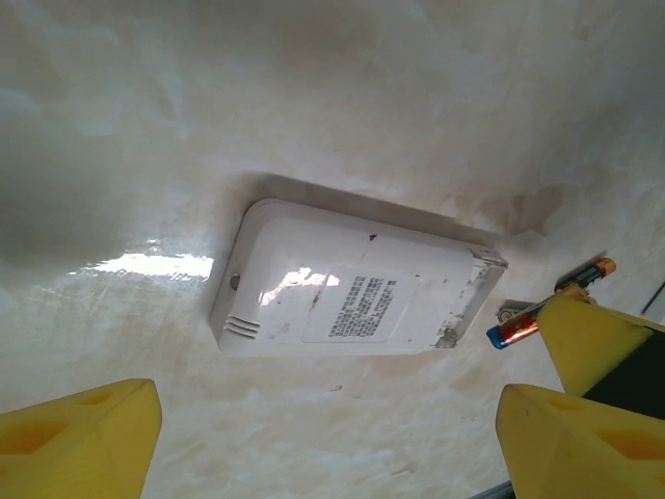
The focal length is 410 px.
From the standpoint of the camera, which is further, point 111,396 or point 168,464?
point 168,464

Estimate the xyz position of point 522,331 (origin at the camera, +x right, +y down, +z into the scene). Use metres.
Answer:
(0.085, 0.034, 0.176)

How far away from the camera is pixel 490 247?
7.69 inches

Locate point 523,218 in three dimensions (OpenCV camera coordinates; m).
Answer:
(0.095, -0.016, 0.196)

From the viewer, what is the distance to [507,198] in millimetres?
182

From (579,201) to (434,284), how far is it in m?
0.114

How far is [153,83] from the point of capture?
0.097 m

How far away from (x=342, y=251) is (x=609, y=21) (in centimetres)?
14.2

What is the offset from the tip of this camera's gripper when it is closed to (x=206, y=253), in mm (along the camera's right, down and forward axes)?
(-37, -34, 32)

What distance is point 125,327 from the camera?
12.5cm

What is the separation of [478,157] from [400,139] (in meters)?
0.041

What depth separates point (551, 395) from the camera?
0.273 feet

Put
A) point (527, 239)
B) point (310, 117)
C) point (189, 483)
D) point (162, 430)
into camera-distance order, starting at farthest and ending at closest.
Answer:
point (527, 239) → point (189, 483) → point (162, 430) → point (310, 117)

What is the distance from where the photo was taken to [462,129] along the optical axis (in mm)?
150

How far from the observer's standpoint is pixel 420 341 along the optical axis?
0.173 metres

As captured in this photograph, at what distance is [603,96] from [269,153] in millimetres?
157

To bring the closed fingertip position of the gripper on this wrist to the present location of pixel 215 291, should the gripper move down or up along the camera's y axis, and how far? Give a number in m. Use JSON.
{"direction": "up", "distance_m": 0.022}

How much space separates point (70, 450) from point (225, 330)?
0.067 m

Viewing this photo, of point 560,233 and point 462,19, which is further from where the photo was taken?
point 560,233

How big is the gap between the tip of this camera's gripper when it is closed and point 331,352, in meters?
0.059

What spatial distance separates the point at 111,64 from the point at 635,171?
259mm

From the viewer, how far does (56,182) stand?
3.82 inches

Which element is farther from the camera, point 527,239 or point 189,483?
point 527,239

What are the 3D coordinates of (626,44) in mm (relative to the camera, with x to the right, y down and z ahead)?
(125, -87, 169)

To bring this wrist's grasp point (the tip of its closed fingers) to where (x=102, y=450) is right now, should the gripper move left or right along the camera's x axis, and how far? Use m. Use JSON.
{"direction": "left", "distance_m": 0.040}

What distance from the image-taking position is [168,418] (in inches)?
5.97

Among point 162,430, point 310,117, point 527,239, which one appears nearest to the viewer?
point 310,117
